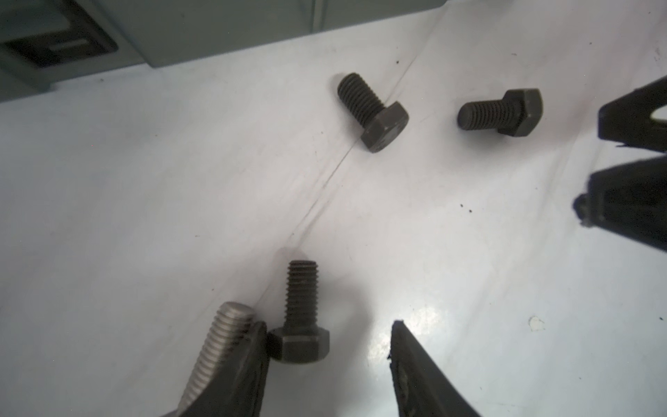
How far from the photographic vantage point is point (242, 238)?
10.4cm

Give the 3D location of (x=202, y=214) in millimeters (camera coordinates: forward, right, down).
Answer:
(102, -56, 5)

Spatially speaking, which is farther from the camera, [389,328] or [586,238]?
[586,238]

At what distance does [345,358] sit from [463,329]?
61 millimetres

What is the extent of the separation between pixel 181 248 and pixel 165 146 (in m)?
0.04

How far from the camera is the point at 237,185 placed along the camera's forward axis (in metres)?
0.11

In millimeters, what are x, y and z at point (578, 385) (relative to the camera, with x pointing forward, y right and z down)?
(125, 133, 92)

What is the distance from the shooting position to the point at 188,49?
0.322 ft

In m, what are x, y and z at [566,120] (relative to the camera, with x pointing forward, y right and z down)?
(0.144, 0.146, -0.047)

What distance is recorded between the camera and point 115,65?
0.10 metres

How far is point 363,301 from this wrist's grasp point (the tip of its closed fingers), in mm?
24

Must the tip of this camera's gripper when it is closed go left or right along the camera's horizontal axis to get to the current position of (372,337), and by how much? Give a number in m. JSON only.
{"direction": "right", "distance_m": 0.020}

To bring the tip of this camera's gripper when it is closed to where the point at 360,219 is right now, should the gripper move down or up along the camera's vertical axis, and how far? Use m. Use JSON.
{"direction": "up", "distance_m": 0.043}

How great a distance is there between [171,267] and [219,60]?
3.52 inches

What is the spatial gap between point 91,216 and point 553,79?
0.25 meters

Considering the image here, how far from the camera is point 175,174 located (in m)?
0.10

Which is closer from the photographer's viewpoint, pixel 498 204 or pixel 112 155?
pixel 112 155

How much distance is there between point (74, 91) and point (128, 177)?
0.134 ft

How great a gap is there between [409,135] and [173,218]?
0.387ft

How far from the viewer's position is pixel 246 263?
10.3 cm

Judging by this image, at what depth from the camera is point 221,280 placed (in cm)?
10.0

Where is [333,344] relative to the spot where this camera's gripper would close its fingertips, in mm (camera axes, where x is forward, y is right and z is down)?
(12, 2, 9)

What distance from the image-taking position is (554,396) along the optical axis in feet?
0.40

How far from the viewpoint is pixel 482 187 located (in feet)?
0.42
